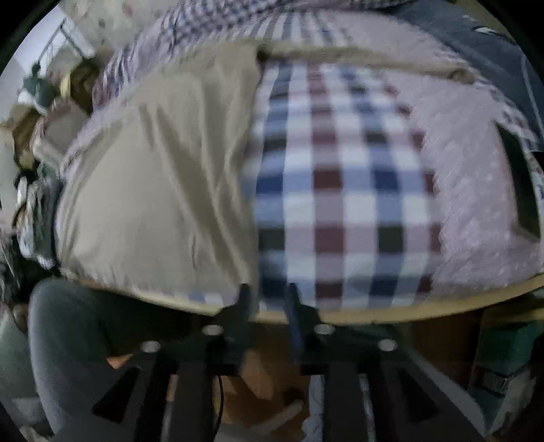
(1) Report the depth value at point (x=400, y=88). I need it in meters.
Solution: 0.179
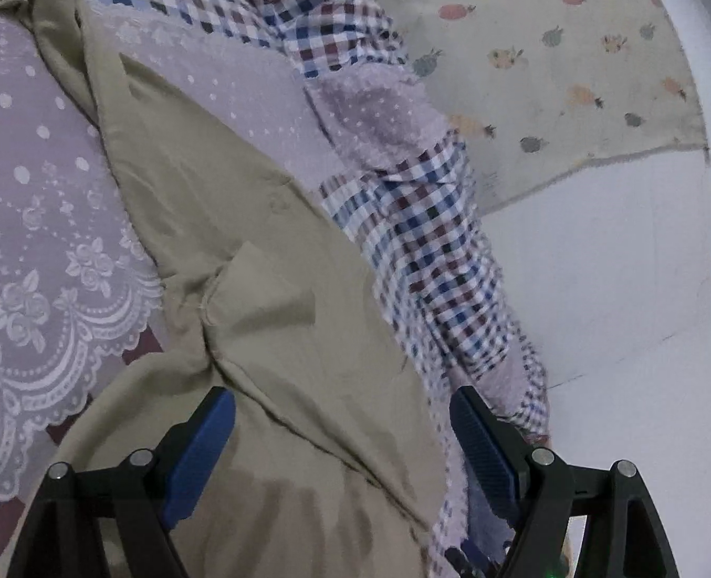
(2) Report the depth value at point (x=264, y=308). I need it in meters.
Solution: 0.213
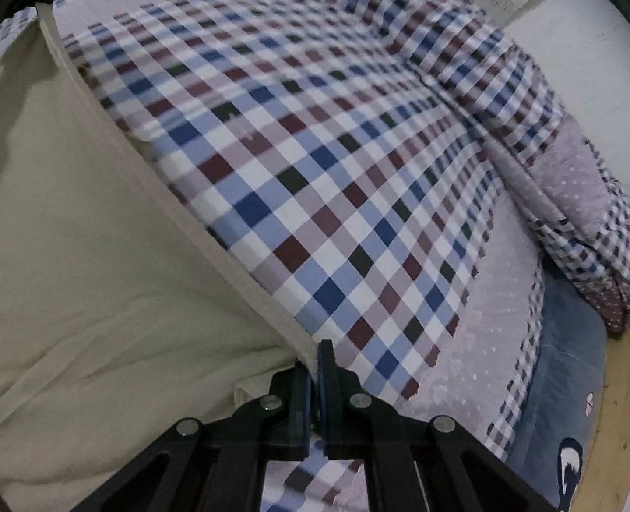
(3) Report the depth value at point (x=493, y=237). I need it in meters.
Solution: 0.408
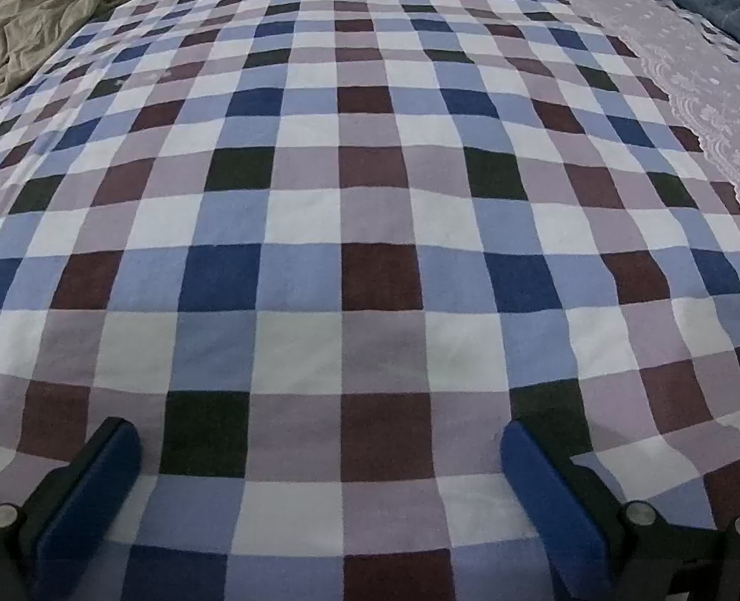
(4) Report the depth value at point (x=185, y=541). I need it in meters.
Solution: 0.087
